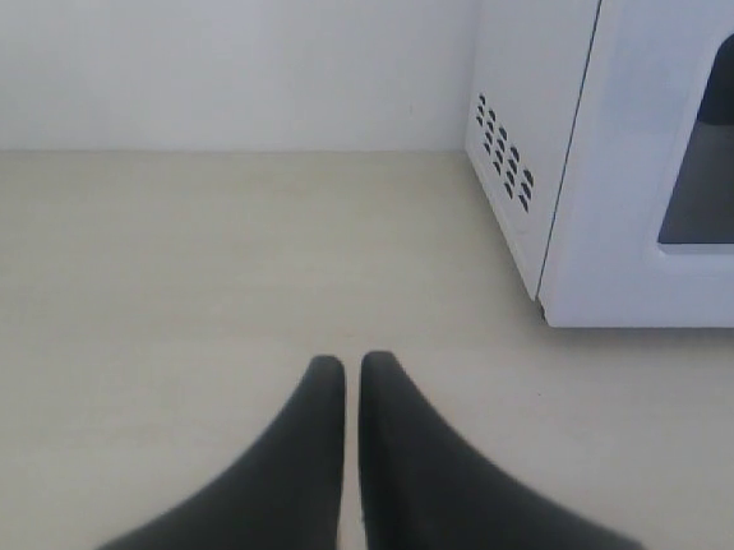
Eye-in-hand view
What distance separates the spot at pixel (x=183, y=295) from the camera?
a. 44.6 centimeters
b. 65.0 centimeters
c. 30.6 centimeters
a
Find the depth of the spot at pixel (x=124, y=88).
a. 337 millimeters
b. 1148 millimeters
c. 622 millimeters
c
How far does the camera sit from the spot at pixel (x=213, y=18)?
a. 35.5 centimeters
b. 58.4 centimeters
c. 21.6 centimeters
b
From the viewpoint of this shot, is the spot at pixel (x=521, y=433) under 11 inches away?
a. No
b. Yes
a
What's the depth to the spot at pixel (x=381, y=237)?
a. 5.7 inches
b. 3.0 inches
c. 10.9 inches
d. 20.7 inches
d
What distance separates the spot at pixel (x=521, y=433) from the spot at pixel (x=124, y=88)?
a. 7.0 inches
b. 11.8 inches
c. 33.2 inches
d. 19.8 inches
d
